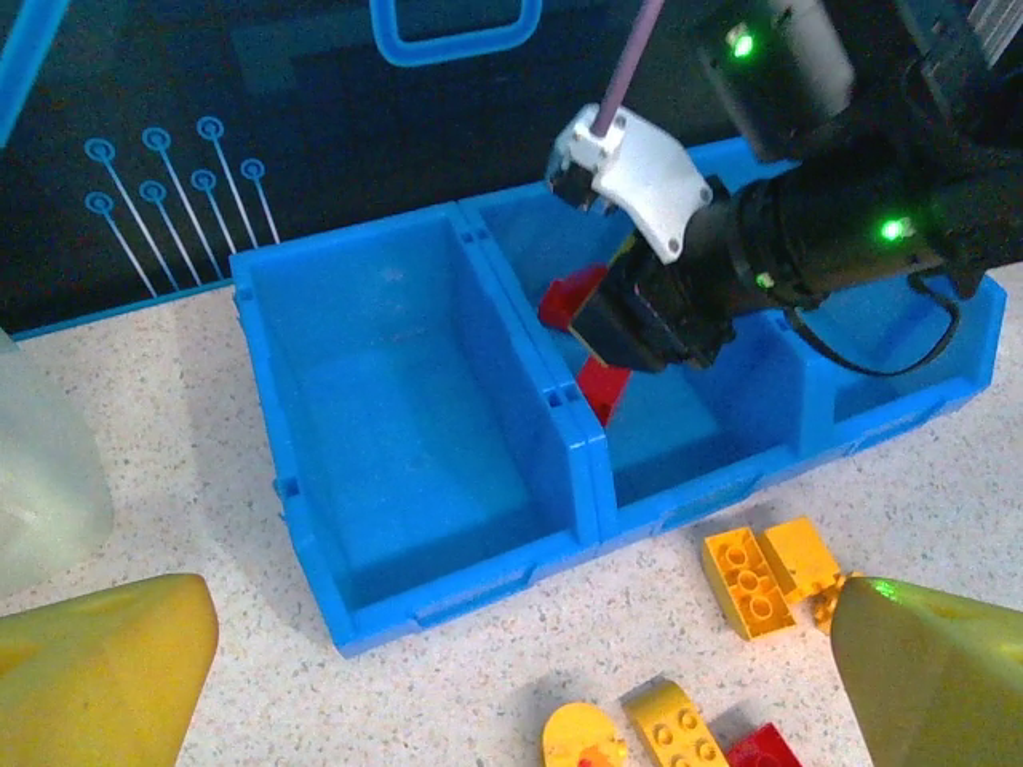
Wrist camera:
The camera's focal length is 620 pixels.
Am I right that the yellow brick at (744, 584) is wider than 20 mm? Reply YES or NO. YES
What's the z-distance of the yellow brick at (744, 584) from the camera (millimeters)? 385
